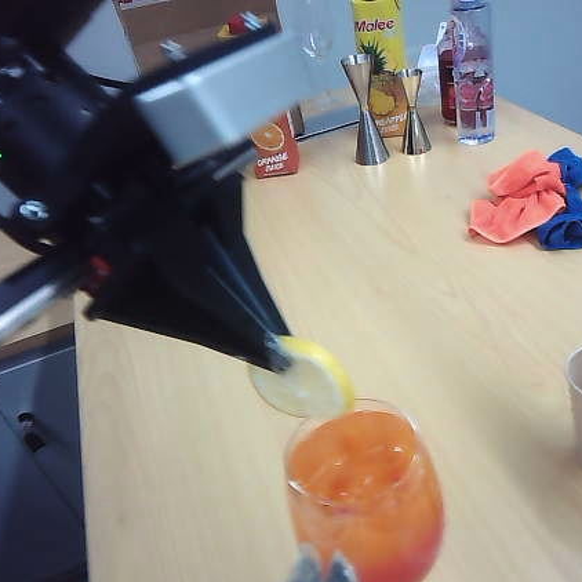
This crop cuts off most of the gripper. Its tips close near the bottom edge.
Left/right offset of the lemon slice @ (313, 386) with respect to the end effector? 0.027 metres left
In the approach direction, what's the distance between the fingertips and the lemon slice @ (313, 386)? 0.169 metres
